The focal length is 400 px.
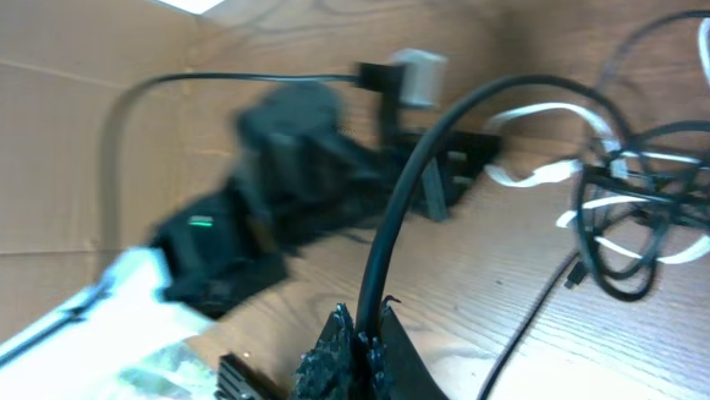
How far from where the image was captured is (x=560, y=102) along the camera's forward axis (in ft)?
1.170

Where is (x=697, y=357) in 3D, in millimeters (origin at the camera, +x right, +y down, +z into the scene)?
(243, 112, 282)

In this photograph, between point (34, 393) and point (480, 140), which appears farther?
point (480, 140)

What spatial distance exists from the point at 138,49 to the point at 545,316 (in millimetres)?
1003

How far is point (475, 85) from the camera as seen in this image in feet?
1.372

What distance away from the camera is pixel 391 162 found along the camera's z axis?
1.000 feet

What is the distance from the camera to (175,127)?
1.005 m

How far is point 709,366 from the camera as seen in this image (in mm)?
278

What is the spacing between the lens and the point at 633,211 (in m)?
0.312

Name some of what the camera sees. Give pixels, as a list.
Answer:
- black cable [392,214]

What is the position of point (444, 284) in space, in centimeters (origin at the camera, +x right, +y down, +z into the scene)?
(9.7, 9.2, 43.5)

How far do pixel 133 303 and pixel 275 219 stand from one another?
0.103m

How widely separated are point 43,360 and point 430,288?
1.133ft

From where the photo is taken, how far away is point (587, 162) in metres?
0.338

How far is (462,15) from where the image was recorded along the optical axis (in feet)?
1.422

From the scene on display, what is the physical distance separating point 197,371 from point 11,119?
2.517 ft

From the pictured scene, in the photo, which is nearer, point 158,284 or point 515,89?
point 158,284
